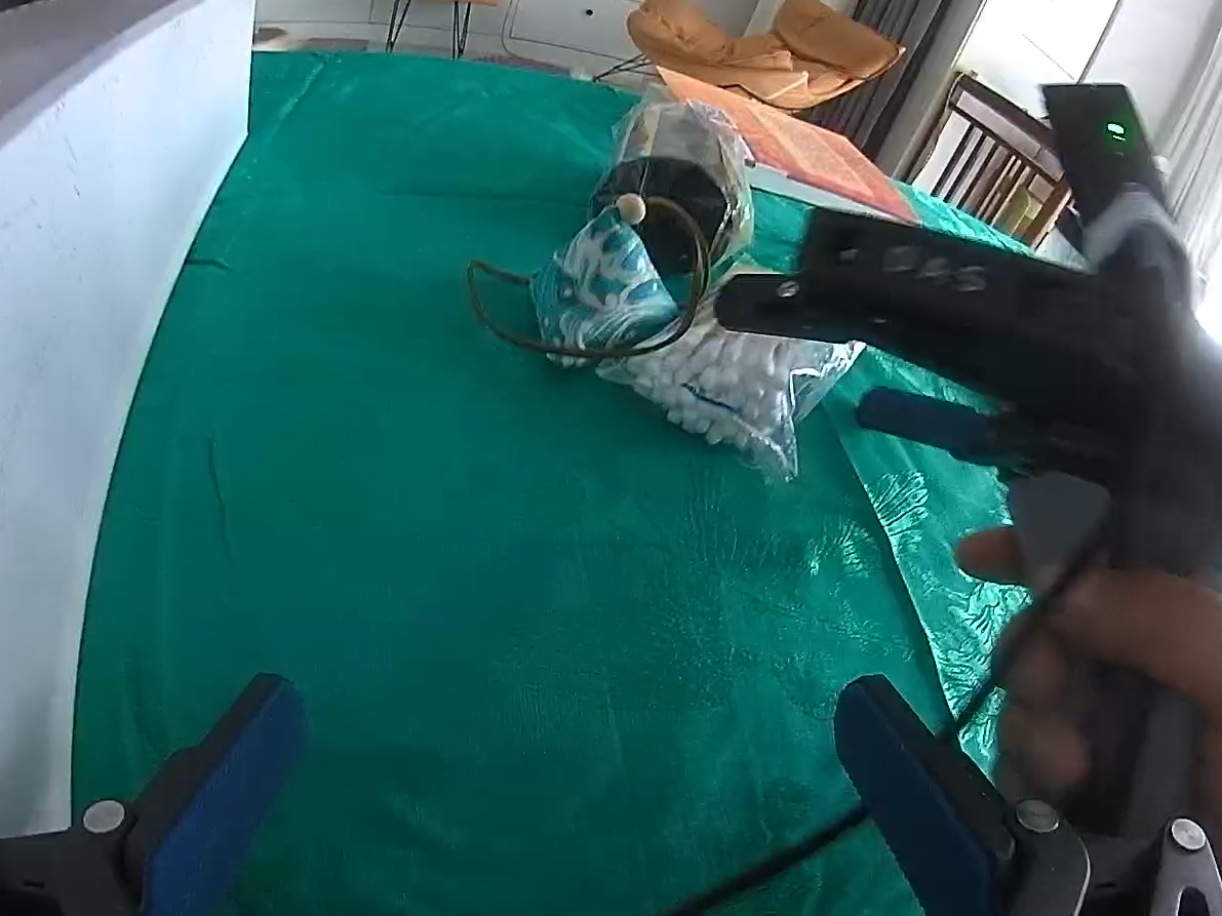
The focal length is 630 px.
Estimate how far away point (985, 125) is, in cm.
171.0
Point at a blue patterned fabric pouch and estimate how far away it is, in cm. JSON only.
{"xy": [599, 294], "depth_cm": 18.4}
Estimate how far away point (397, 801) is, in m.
0.112
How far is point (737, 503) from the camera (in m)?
0.187
